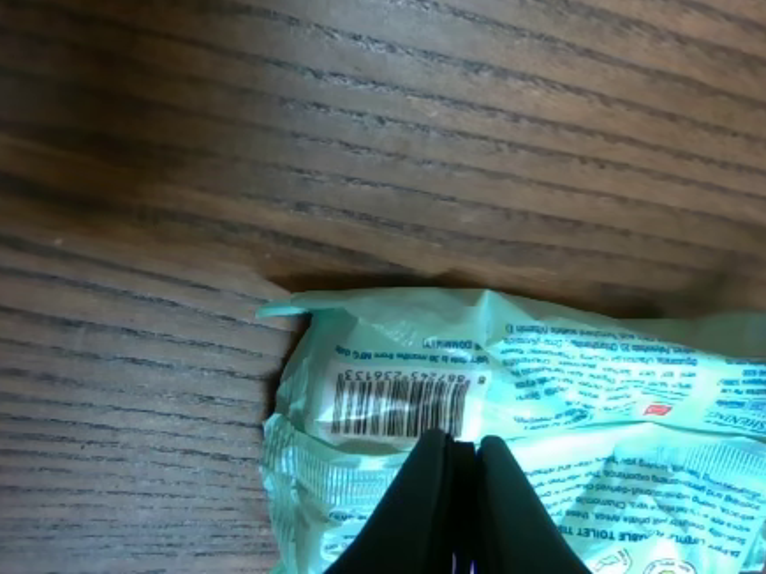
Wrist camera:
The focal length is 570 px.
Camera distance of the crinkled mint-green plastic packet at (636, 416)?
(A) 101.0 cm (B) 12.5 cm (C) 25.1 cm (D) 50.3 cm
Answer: B
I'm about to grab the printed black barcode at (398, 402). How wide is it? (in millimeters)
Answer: 11 mm
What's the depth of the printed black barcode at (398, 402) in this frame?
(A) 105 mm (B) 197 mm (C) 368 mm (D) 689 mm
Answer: A
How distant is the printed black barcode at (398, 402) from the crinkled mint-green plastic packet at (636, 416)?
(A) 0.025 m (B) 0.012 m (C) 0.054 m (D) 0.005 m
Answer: C
